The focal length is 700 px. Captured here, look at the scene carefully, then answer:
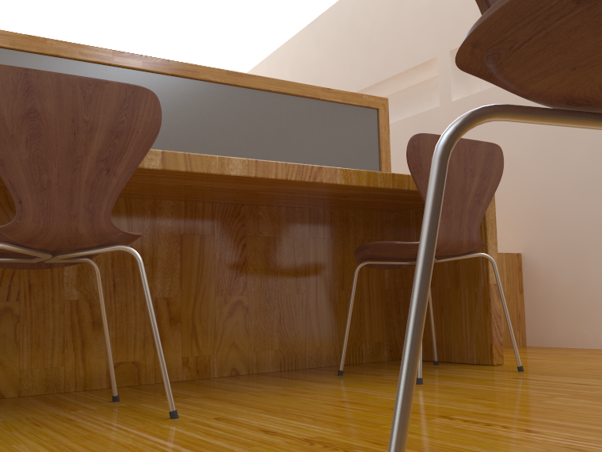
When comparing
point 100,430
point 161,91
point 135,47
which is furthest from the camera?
point 135,47

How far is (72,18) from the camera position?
715cm

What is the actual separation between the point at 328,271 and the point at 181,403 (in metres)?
0.96

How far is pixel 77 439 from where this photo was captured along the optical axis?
1234 millimetres

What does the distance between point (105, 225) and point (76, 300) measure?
65 cm

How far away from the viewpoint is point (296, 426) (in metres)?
1.28

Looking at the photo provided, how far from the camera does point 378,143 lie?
9.01 feet

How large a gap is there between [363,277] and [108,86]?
4.56 feet

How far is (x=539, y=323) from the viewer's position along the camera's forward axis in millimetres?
3036

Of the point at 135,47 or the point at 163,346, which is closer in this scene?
the point at 163,346

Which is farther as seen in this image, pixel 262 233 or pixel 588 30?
pixel 262 233

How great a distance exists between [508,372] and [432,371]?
0.23m

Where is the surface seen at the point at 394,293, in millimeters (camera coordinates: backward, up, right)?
(-2650, -254, 353)

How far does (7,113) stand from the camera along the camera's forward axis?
1328 mm

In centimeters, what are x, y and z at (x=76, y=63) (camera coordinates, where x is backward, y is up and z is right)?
(-213, 48, -67)

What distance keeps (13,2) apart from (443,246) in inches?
156

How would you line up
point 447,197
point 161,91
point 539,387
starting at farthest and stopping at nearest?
point 161,91 > point 447,197 > point 539,387

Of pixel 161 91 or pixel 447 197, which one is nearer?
pixel 447 197

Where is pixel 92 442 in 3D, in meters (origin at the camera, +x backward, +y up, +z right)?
(-1.21, -0.37, -0.36)

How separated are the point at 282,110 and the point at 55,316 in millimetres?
1060

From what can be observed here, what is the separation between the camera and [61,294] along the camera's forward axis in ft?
6.51

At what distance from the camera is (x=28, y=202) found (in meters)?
1.35

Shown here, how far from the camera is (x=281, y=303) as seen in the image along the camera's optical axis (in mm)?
2376
